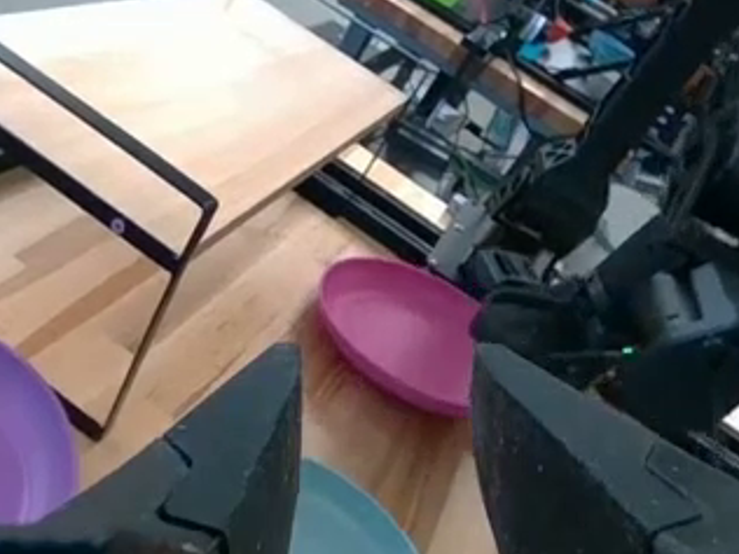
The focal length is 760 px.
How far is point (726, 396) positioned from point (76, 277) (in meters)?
0.41

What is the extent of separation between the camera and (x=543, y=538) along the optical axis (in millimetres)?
82

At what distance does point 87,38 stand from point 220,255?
0.694 ft

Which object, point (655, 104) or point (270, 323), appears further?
point (655, 104)

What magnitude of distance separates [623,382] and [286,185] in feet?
0.73

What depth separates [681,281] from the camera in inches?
17.05

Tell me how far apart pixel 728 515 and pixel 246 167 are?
0.40m

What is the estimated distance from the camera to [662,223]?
451 millimetres

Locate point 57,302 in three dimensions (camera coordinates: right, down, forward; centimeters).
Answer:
(-20.6, 1.7, 48.9)

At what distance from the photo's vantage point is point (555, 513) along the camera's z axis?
0.08m

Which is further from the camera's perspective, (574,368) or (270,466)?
(574,368)

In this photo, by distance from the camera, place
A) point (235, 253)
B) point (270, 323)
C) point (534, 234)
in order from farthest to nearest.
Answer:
point (534, 234), point (235, 253), point (270, 323)

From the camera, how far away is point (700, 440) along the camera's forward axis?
2.521 ft

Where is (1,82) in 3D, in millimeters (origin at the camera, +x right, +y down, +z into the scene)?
(-191, -101, 378)

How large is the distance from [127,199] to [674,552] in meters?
0.34

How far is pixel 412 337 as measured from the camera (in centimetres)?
67.5

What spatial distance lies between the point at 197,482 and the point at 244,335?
1.652 ft

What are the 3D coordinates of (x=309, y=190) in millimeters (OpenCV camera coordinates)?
(-62, -89, 777)

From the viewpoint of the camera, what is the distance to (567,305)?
19.55 inches

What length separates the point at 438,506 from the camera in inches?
20.90

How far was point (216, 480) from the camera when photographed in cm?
6.6

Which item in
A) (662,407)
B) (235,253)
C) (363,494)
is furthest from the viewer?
(235,253)

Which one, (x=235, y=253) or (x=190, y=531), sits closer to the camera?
(x=190, y=531)
